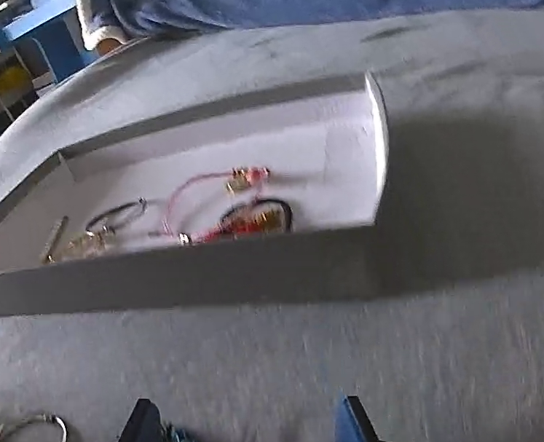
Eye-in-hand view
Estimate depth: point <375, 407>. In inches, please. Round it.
5

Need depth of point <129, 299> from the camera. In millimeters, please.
208

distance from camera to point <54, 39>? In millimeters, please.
1767

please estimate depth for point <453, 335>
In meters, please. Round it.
0.15

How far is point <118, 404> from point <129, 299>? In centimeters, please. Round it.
6

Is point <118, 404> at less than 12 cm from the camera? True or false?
false

